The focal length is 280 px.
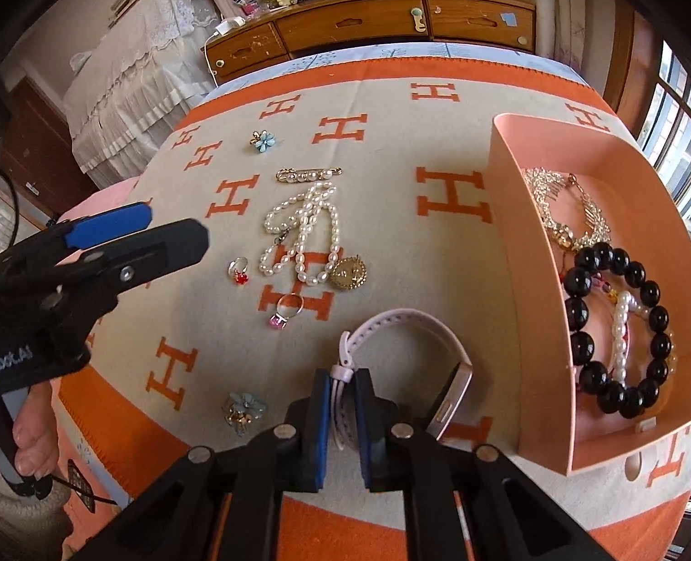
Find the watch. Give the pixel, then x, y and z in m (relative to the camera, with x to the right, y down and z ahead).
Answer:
(409,337), at (0.031, 0.027, 0.130)

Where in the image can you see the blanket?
(386, 209)

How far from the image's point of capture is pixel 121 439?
14.5 centimetres

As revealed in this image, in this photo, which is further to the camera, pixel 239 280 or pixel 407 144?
pixel 407 144

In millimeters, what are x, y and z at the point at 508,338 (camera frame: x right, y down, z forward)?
(80, 26, 117)

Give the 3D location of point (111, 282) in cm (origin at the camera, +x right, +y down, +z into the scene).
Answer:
(-7.7, -0.1, 6.8)

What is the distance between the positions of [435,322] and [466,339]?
0.019 metres

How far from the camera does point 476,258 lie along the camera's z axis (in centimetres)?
13.9

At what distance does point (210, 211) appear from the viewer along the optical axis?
217mm

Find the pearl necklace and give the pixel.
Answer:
(304, 237)

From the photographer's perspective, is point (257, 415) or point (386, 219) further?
point (386, 219)

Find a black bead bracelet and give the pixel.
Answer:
(613,328)

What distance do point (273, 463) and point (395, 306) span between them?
0.317 feet

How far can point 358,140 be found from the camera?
0.676 ft

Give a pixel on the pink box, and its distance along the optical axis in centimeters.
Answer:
(522, 273), 11.1 centimeters

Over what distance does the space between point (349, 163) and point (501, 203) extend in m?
0.112

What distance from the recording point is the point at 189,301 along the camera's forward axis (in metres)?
0.179

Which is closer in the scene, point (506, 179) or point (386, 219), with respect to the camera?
point (506, 179)

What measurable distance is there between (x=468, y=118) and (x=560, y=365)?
0.210m

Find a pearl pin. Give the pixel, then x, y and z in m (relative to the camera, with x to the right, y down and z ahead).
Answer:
(308, 174), at (-0.027, -0.079, 0.196)

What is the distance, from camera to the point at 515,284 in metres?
0.122

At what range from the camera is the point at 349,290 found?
0.149 m

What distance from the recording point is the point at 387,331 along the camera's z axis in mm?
134
